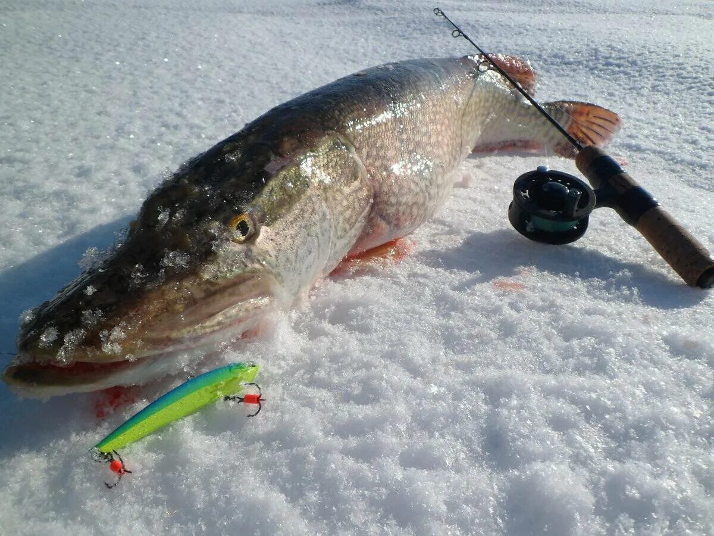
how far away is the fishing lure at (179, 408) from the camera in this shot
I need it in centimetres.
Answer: 31.4
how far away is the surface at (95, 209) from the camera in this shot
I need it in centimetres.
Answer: 48.5
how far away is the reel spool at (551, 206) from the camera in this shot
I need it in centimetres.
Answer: 44.4
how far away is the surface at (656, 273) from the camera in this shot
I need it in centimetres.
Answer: 42.1
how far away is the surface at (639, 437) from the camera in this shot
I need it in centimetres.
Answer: 30.2
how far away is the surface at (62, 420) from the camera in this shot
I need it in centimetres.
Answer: 32.2
